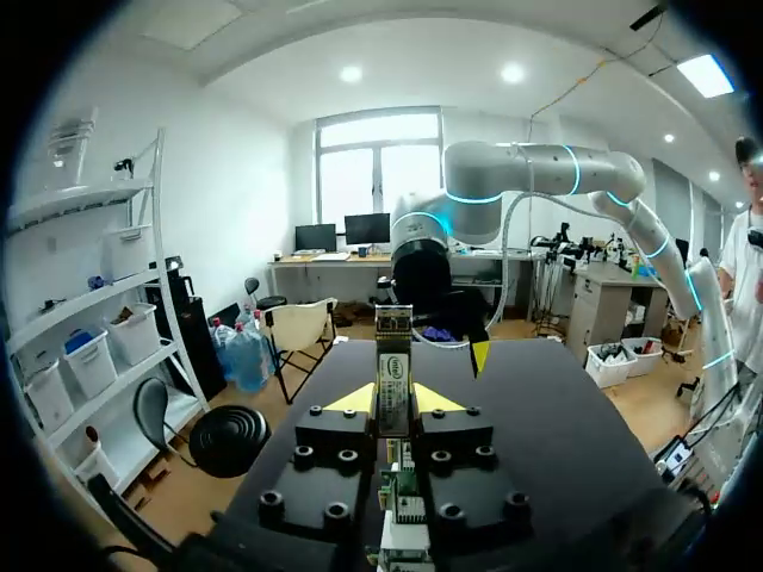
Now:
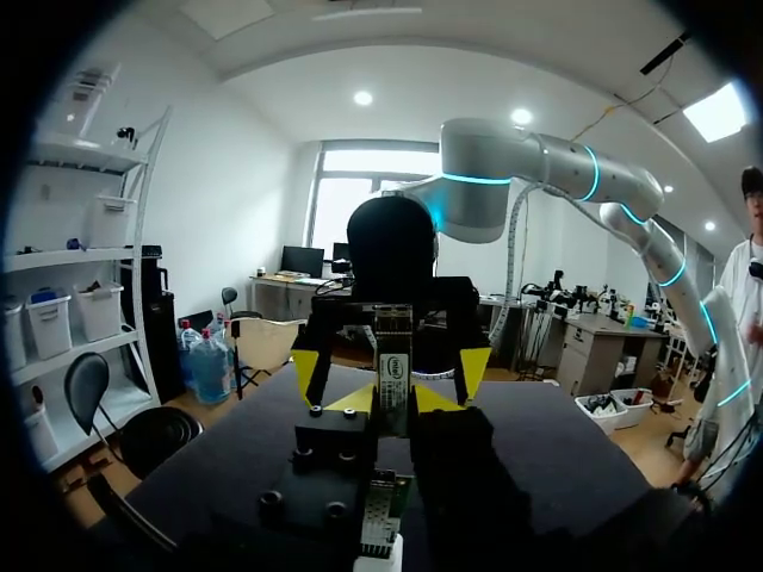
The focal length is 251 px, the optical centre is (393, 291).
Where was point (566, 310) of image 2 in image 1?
[574, 261]
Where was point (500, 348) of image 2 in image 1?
[515, 300]
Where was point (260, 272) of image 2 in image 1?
[277, 256]
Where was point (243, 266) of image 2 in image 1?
[260, 254]
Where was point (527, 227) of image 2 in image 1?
hidden
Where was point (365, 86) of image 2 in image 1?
[351, 64]
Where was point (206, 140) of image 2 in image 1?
[201, 144]
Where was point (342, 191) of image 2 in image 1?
[344, 163]
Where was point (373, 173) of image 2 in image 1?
[372, 142]
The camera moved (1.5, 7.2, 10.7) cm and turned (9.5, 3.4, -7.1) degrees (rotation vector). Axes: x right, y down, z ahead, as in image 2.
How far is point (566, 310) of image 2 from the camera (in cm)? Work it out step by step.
Match in image 1: (574, 261)
Lens distortion: too large to triangulate
Depth ≈ 169.3 cm
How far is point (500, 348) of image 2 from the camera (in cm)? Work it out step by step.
Match in image 1: (515, 300)
Lens distortion: too large to triangulate
Depth ≈ 271.5 cm
